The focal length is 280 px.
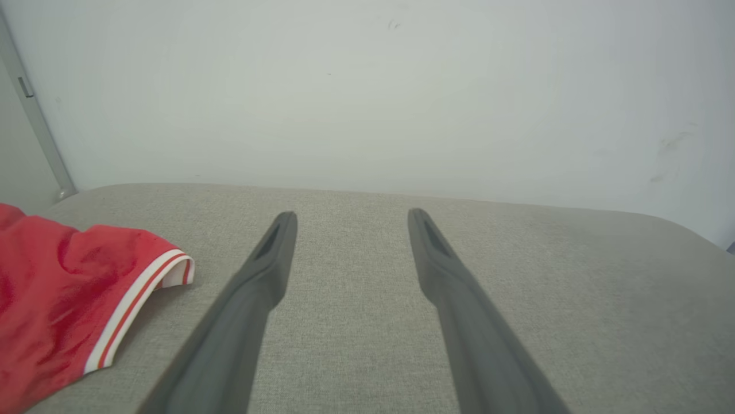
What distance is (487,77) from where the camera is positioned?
53.8 centimetres

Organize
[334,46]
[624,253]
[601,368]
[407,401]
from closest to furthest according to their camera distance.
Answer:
[407,401] → [601,368] → [624,253] → [334,46]

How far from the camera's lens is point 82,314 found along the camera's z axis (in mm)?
190

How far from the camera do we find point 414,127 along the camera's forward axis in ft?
1.89

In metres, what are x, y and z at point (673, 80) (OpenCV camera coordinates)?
(0.670, -0.257, 0.567)

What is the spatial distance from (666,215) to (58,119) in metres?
1.48

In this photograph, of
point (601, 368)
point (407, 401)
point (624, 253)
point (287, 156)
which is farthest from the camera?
point (287, 156)

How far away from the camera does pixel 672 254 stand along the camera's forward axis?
0.40 metres

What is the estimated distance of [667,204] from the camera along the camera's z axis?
0.73m

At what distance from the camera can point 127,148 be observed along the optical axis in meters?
0.55

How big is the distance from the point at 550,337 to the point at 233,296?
0.933ft

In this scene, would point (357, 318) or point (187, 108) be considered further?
point (187, 108)

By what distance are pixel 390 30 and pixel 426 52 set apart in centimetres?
7.6

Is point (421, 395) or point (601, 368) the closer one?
point (421, 395)

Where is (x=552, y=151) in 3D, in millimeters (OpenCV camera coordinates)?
(422, -106, 626)

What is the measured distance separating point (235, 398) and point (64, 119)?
0.75 m

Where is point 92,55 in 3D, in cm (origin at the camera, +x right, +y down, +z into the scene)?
(-48.0, -25.1, 46.6)

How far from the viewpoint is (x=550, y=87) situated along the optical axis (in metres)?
0.56

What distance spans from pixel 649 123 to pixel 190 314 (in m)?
0.92

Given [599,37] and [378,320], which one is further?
[599,37]

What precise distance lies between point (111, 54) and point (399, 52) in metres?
0.51

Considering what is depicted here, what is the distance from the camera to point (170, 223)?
1.090 ft

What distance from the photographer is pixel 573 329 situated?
0.26 metres
